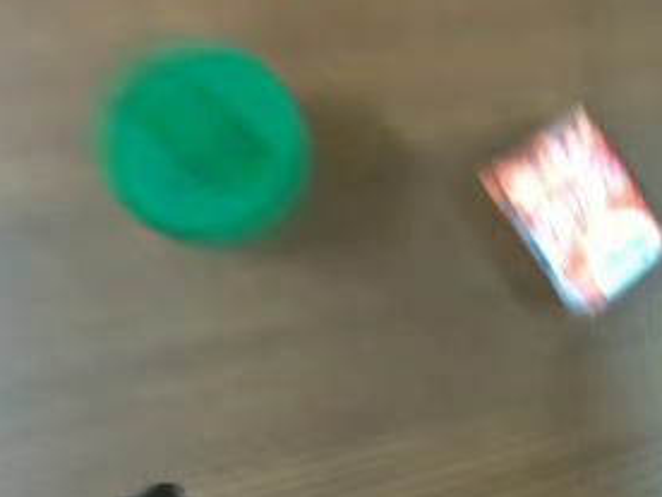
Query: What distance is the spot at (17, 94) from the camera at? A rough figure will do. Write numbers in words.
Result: Thirty-six centimetres.
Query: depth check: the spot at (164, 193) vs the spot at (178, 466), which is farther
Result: The spot at (178, 466).
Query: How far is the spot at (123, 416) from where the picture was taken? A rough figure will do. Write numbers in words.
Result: Thirty-five centimetres.
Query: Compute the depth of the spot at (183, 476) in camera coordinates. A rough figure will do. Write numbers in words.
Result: Thirty-five centimetres.
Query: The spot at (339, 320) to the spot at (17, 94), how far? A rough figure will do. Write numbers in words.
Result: Sixteen centimetres.
